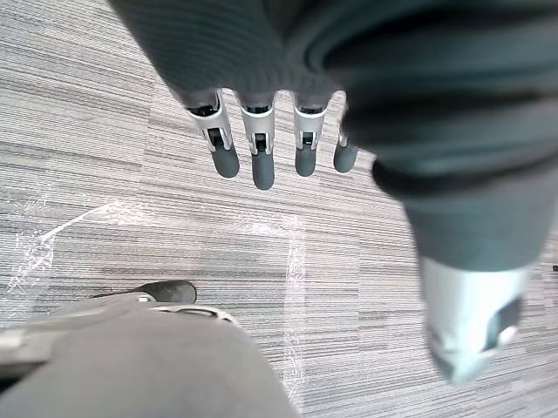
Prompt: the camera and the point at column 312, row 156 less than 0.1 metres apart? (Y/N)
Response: N.

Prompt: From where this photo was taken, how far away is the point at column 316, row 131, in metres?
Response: Approximately 0.16 metres.

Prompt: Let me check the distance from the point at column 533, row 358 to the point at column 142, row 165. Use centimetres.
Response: Approximately 157 centimetres.

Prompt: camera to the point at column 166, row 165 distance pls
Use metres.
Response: Approximately 0.52 metres.

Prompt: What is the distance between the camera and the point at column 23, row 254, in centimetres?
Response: Approximately 43 centimetres.

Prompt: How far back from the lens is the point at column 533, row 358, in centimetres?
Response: Approximately 108 centimetres.

